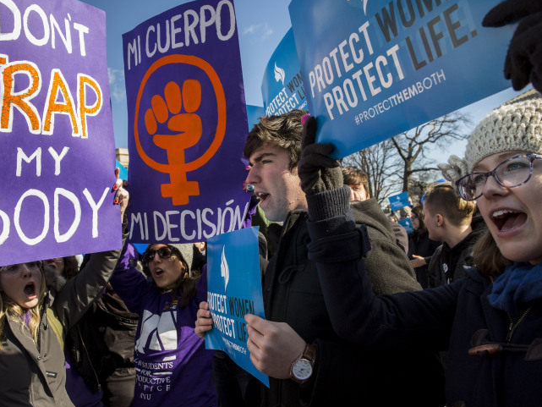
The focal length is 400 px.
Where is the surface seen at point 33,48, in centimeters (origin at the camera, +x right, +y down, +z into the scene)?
(-120, -78, 199)

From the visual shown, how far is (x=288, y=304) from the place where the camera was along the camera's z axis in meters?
1.51

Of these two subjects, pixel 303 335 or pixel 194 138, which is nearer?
pixel 303 335

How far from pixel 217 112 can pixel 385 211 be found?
2447 centimetres

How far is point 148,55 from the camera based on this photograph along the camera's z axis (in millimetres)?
2537

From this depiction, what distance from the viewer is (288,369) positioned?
4.11 ft

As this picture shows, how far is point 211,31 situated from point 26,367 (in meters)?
2.14

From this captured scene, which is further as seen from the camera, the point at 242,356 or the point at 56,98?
the point at 56,98

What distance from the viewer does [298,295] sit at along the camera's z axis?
1478 millimetres

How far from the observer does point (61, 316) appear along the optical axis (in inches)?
96.0

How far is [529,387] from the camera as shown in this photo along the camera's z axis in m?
0.89

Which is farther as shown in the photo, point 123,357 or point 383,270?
point 123,357

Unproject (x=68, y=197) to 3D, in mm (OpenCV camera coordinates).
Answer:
(-1041, -30, 2027)

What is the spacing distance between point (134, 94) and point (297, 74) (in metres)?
1.28

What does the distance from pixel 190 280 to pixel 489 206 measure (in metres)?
2.15

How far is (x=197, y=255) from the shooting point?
10.3ft

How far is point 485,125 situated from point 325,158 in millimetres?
438

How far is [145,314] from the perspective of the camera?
2770mm

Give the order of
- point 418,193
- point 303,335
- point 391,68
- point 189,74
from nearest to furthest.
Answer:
point 391,68
point 303,335
point 189,74
point 418,193

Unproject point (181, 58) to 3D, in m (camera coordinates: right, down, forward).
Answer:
(-0.55, -0.89, 2.46)

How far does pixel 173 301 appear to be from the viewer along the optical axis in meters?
2.77

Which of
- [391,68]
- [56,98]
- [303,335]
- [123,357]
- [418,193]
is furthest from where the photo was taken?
[418,193]

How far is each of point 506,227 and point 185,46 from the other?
6.72ft
